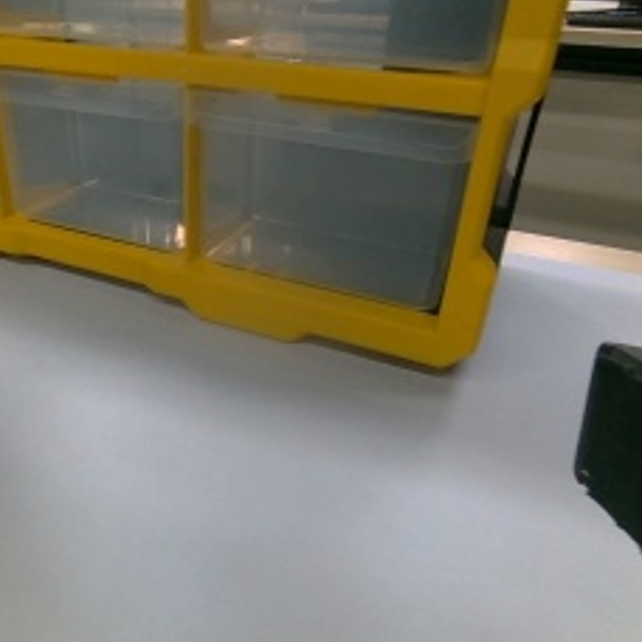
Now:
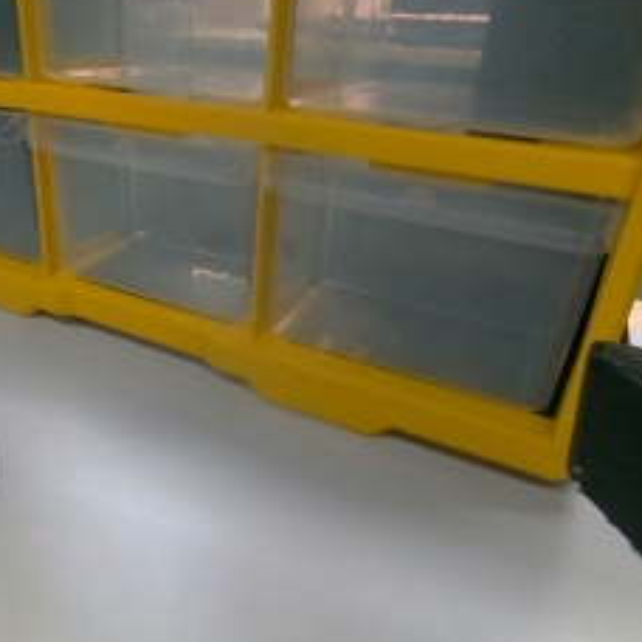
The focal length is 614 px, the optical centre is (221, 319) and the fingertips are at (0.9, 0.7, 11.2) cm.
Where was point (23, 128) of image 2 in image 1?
out of view
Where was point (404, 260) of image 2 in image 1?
[311, 183]
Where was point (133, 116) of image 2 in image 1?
[72, 64]
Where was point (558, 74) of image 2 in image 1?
[424, 13]
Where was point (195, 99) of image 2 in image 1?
[128, 47]
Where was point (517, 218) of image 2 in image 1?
[396, 137]
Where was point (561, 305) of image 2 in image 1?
[437, 210]
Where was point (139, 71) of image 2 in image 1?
[80, 26]
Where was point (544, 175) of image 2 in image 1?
[415, 99]
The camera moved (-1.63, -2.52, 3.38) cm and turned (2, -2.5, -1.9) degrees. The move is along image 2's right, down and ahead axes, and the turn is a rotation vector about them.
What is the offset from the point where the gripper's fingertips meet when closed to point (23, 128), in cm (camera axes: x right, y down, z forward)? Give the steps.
Match in image 1: out of view, so can't triangulate
Estimated depth ≈ 28.2 cm
Right of the camera = (x − centre x) × depth / focal length = (23 − 221) × 28.2 / 614 = -9.1 cm
Down from the camera = (y − centre y) × depth / focal length = (128 − 319) × 28.2 / 614 = -8.8 cm
From the fingertips = (right, down, depth) − fingertips = (-9.1, -8.8, 28.2) − (0.9, 0.7, 11.2) = (-10.0, -9.5, 17.0) cm
Is that point where the fingertips would close? no
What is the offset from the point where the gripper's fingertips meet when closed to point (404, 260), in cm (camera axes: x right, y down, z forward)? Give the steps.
Match in image 1: (311, 183)
Lens distortion: small
Without the rotation = (311, 183) rotated by (-2, 2.5, 1.9) degrees = (342, 208)
Parallax in x = 342 − 404 = -62 px
Pixels from centre = 342 − 221 = 121 px
Depth = (focal length × move right − pixels from centre × move ahead) / parallax = (614 × (-1.63) − 121 × 3.38) / (-62) = (-1000.82 − 408.98) / (-62) = -1409.8 / (-62) = 22.7 cm
Right of the camera = (x − centre x) × depth / focal length = (404 − 221) × 22.7 / 614 = 6.8 cm
Down from the camera = (y − centre y) × depth / focal length = (260 − 319) × 22.7 / 614 = -2.2 cm
From the fingertips = (right, down, depth) − fingertips = (6.8, -2.2, 22.7) − (0.9, 0.7, 11.2) = (5.9, -2.9, 11.5) cm
Is that point where the fingertips would close? no
